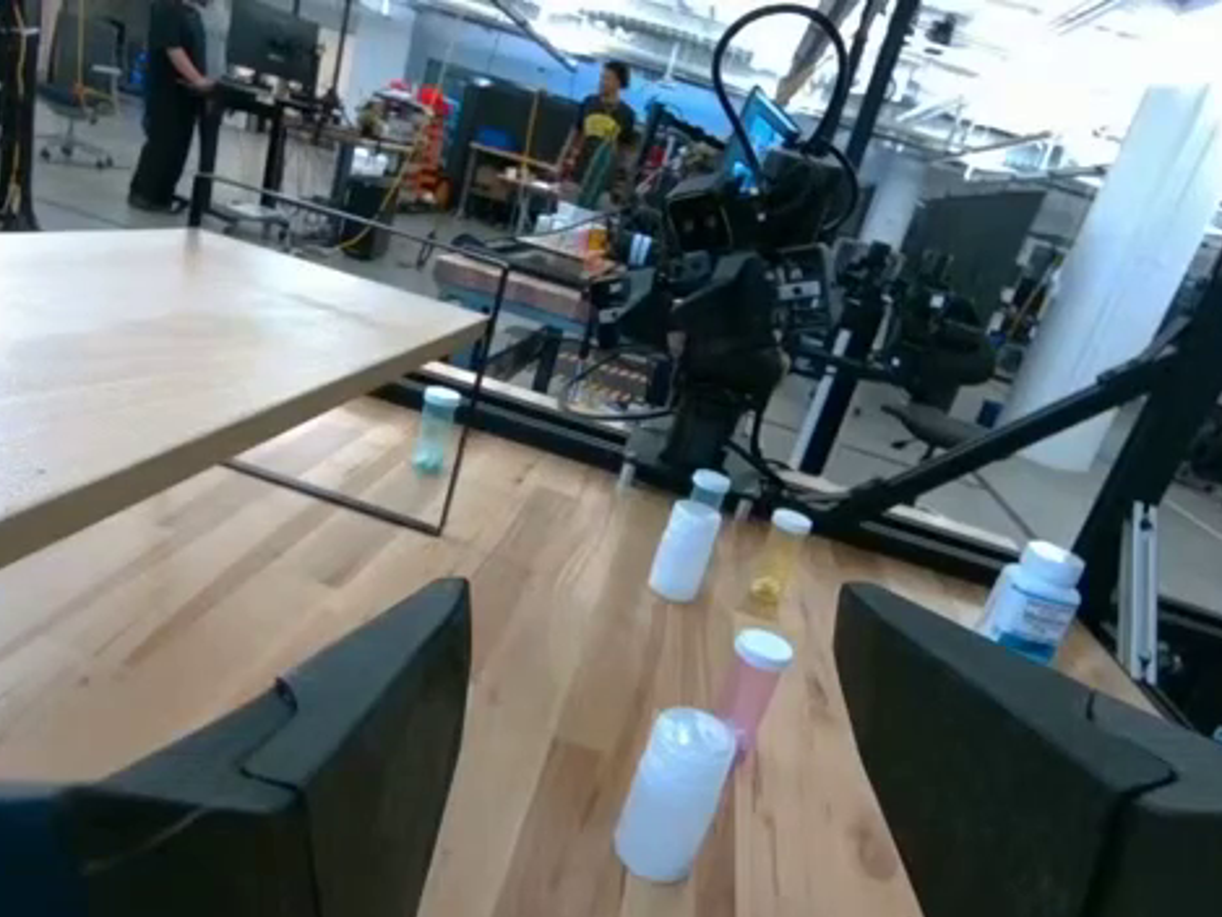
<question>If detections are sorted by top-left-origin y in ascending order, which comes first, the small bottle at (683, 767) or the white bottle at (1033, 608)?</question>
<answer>the white bottle</answer>
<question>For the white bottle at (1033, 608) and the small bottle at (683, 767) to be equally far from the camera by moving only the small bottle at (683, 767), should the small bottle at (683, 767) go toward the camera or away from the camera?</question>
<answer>away from the camera</answer>
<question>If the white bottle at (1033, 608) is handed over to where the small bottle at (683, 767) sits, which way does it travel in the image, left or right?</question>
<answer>left</answer>
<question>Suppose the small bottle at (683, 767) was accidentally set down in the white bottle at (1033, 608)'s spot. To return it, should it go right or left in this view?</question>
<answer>left</answer>
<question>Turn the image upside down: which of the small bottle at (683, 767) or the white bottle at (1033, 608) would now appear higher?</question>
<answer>the small bottle</answer>
